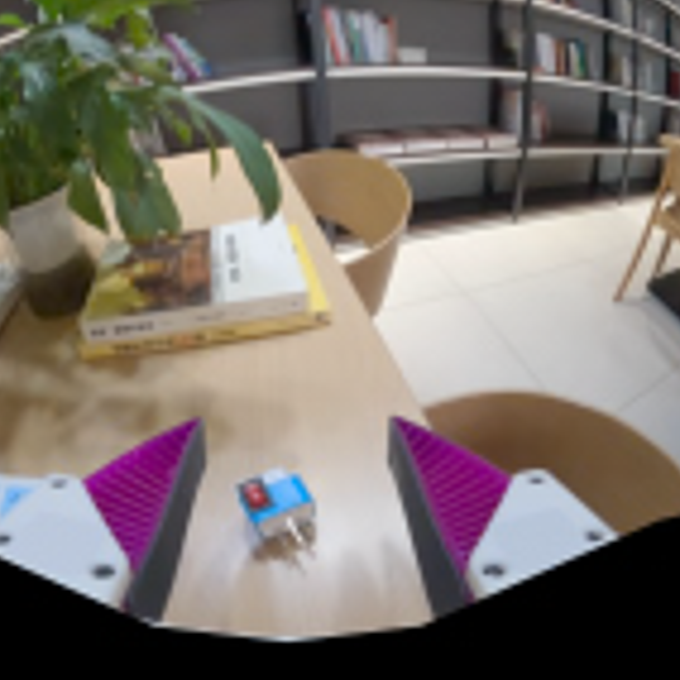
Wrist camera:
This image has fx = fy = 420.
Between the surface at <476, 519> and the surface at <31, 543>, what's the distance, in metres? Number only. 0.110
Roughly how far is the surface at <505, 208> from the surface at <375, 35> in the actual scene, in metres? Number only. 1.183
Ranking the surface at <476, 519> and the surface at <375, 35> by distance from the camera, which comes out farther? surface at <375, 35>
